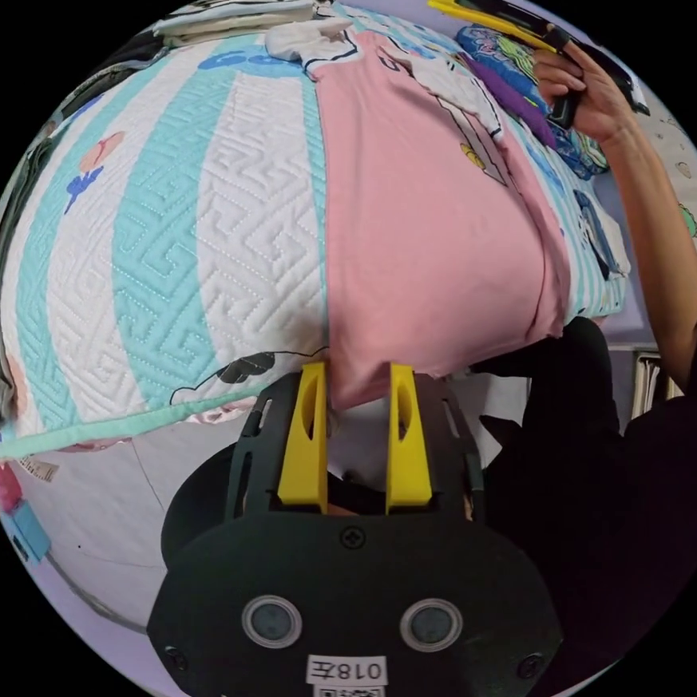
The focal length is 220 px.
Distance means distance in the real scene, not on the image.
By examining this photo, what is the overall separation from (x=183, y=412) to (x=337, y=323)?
166 millimetres

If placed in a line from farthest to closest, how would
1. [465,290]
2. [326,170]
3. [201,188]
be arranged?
[465,290] → [326,170] → [201,188]

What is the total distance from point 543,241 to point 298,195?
45.3 cm

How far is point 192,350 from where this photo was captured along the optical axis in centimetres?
15.7

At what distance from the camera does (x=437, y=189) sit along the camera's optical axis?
0.232 metres

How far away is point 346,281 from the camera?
0.631 ft

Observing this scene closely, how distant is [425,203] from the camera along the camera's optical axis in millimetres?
225

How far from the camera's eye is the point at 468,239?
0.814 feet

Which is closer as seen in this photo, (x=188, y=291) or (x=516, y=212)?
(x=188, y=291)

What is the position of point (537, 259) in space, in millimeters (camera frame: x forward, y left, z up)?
(292, -329, 165)

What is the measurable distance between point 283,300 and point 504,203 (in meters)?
0.391

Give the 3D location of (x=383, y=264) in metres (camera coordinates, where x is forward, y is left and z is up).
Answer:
(0.205, -0.033, 0.080)

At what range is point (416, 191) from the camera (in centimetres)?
22.0

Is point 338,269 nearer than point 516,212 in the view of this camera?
Yes

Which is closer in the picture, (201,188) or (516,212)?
(201,188)

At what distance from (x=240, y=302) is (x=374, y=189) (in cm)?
16.9

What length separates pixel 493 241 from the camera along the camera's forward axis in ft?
0.859

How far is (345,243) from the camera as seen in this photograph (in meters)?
0.185

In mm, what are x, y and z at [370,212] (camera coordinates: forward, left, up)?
(194, -19, 131)

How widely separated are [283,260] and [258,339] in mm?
67

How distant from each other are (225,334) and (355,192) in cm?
17.4

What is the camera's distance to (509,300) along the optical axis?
0.291m

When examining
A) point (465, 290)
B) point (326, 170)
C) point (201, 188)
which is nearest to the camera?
point (201, 188)
